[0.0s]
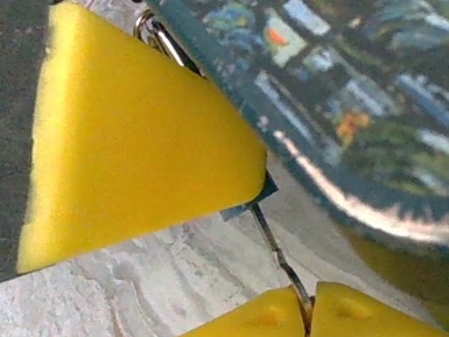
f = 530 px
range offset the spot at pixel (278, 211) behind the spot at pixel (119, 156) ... 0.088m
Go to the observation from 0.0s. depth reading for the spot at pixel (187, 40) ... 0.064m
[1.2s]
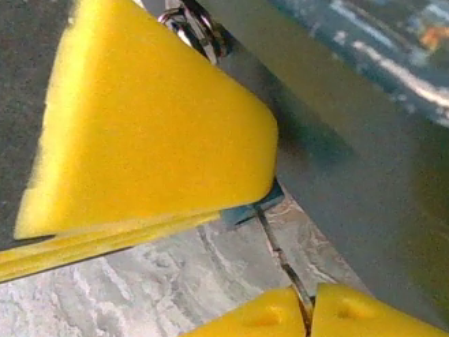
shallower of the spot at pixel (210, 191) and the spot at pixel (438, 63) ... The spot at pixel (438, 63)
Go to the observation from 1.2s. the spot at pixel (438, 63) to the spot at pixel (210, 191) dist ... 0.045m
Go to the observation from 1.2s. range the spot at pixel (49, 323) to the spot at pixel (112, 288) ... 0.029m
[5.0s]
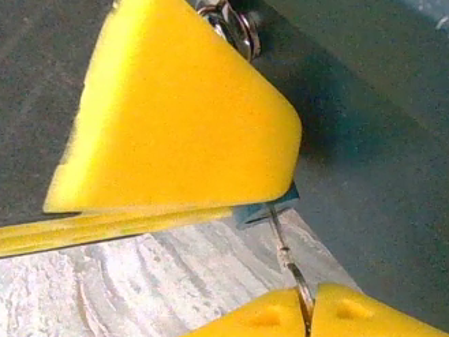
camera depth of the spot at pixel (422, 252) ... 0.088m
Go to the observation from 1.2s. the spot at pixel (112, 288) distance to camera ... 0.197m
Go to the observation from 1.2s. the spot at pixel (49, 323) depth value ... 0.207m
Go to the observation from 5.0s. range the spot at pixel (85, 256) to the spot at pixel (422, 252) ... 0.164m
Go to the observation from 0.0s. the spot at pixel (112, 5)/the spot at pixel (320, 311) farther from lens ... The spot at pixel (112, 5)
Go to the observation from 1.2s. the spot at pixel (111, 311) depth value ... 0.192m
